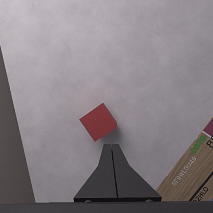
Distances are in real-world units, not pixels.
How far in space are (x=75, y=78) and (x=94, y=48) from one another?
60mm

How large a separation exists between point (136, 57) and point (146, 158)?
17.4 cm

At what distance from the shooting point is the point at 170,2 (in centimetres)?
26.6

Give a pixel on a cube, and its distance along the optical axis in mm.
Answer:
(98,122), 241 mm

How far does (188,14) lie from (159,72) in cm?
10.1

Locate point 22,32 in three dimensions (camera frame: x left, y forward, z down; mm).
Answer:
(150, 280, -132)

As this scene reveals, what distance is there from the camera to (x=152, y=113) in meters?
0.278

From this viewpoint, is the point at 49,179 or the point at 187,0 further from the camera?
the point at 49,179

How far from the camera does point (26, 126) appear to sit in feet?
0.950

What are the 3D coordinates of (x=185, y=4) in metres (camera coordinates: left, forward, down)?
(-0.127, 0.265, -0.164)

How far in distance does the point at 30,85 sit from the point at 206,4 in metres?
0.321

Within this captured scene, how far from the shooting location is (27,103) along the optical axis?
28.7 centimetres

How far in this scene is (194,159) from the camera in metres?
0.277

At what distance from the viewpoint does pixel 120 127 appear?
0.282 meters

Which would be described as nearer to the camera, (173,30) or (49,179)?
(173,30)

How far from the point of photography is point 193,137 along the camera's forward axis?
27.7 centimetres

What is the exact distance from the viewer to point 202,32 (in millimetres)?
266
